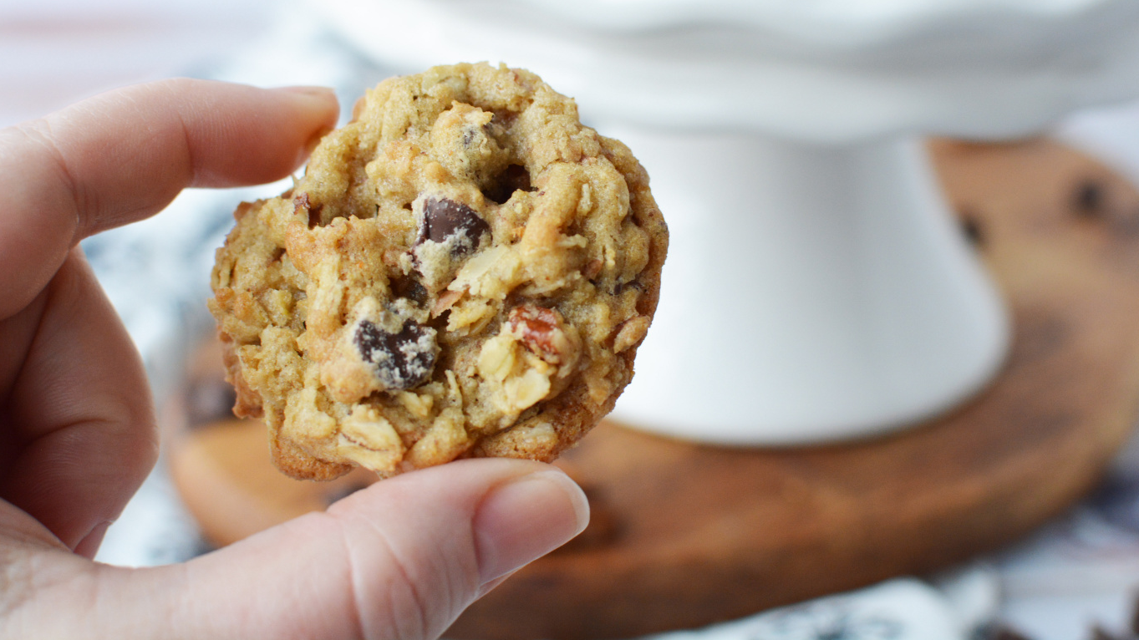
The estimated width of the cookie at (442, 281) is 6.0 cm.
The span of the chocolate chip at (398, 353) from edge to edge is 1.1 cm.
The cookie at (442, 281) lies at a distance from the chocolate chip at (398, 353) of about 1.1 cm.
